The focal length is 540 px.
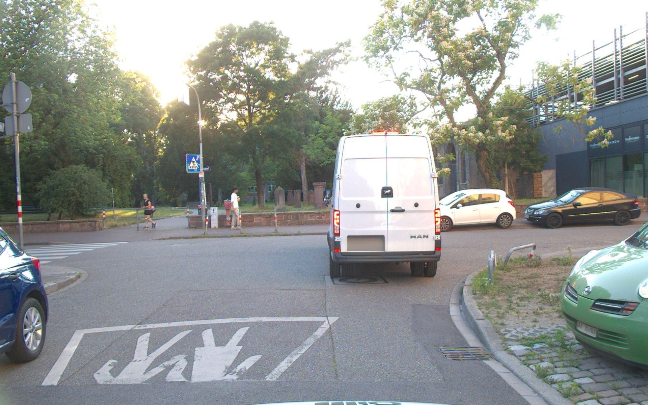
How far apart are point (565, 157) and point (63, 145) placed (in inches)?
1232

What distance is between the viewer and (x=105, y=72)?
30968 millimetres

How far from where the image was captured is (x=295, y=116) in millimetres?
47869

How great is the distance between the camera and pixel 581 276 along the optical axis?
209 inches

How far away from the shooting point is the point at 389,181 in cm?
945

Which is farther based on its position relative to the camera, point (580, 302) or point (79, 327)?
point (79, 327)

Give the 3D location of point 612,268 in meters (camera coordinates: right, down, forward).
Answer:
(2.52, 0.59, 4.85)

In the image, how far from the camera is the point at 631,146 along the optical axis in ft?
97.4

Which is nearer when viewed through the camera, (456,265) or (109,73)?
(456,265)

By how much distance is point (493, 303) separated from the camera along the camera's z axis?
7369 millimetres

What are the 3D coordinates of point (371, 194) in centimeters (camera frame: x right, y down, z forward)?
(73, -7, 945)

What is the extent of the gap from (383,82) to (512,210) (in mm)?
7966

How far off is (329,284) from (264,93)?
1282 inches

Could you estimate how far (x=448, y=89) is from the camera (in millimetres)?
23222

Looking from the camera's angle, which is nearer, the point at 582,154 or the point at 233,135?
the point at 582,154

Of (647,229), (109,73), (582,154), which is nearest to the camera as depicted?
(647,229)

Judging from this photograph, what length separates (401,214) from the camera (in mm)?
9388

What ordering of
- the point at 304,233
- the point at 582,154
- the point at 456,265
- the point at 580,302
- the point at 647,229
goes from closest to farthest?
the point at 580,302
the point at 647,229
the point at 456,265
the point at 304,233
the point at 582,154

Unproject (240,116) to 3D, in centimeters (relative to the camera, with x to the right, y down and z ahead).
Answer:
(-727, -649, 4471)

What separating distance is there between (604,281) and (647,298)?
1.56 ft

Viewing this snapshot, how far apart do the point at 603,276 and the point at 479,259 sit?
8137 millimetres

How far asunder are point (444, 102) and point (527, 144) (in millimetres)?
13144

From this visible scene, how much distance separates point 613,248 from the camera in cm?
551
